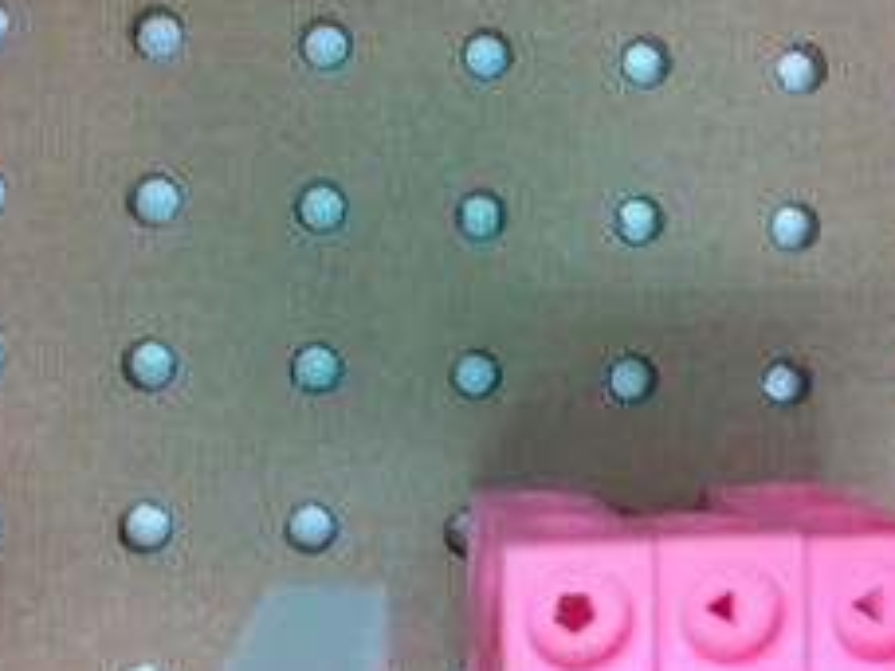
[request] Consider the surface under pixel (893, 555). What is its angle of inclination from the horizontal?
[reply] 6°
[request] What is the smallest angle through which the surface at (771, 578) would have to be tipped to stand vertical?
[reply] 82°
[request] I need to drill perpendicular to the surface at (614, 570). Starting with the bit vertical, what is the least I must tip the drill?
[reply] 8°
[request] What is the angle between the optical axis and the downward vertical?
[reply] 7°
